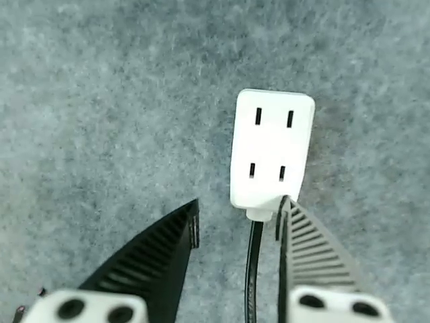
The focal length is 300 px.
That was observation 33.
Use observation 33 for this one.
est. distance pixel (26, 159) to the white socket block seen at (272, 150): 5in
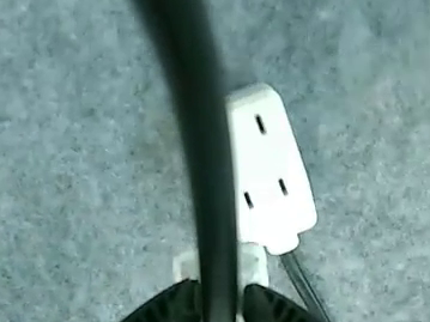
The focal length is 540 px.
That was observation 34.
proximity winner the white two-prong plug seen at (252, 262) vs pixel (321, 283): The white two-prong plug seen at (252, 262)
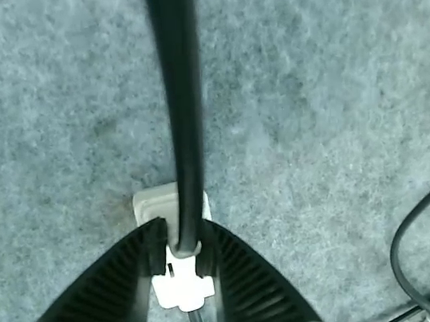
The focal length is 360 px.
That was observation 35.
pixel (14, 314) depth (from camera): 6in
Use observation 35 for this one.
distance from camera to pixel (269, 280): 4in
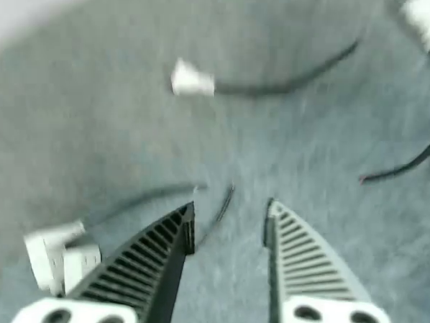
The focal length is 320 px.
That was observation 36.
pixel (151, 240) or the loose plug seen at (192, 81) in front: Pixel (151, 240)
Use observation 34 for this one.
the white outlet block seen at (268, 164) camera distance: 7in
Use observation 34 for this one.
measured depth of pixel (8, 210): 7in
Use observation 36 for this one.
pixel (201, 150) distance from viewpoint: 11in
